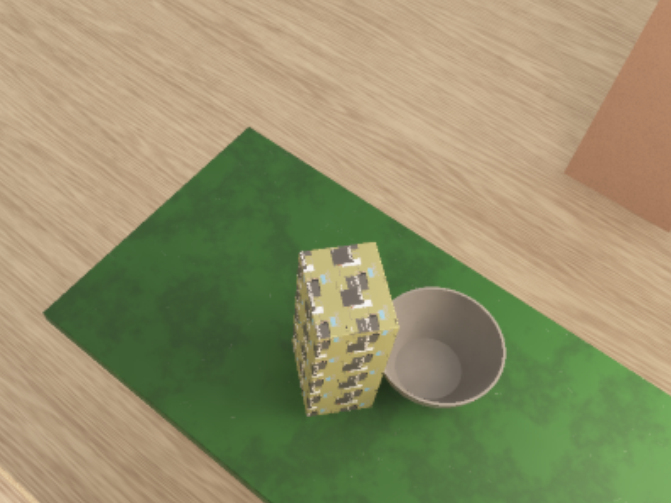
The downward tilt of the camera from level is 57°.
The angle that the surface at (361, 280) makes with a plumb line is 90°.
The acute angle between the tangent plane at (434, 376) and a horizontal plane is 0°.
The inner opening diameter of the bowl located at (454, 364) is 0.177 m.
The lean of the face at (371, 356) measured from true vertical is 0°.
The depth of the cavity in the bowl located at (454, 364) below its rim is 0.084 m.
